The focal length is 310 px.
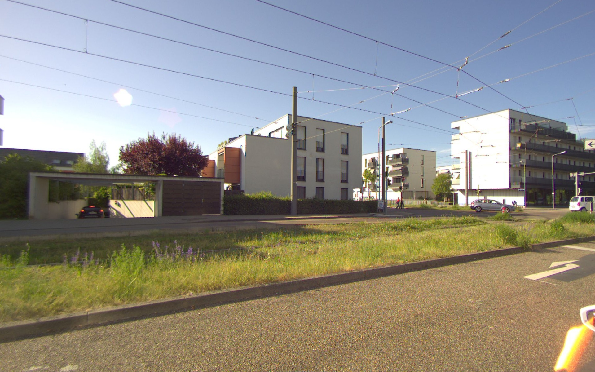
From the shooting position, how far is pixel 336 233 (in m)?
11.0

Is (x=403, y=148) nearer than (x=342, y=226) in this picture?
No

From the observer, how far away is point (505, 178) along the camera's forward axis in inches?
2080

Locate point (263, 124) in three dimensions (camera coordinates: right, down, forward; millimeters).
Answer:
(-4097, -6885, 34241)

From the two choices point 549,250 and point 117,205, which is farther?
point 117,205

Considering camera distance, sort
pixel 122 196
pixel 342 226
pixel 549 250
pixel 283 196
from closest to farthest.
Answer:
1. pixel 549 250
2. pixel 342 226
3. pixel 283 196
4. pixel 122 196

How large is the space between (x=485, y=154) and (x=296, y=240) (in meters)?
57.8

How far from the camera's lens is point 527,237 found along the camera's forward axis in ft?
30.0

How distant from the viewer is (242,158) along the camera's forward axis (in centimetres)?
2713

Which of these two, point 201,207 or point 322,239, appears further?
point 201,207

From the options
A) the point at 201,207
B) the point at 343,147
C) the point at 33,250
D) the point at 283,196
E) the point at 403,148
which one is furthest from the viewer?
the point at 403,148

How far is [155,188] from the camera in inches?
790

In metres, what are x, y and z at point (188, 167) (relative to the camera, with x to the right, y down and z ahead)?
(-9.80, -1.79, 26.94)

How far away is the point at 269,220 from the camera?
55.1 ft

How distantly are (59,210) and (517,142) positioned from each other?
6266cm

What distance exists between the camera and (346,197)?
28515 millimetres

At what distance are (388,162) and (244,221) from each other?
68.1 meters

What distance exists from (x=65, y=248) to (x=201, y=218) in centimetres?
1035

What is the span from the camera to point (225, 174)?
2723 centimetres

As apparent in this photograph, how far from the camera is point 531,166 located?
56773mm

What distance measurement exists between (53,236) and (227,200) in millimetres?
12598

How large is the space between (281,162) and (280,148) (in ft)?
4.34

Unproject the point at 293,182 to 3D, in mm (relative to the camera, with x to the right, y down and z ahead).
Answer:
(-549, -522, 29405)
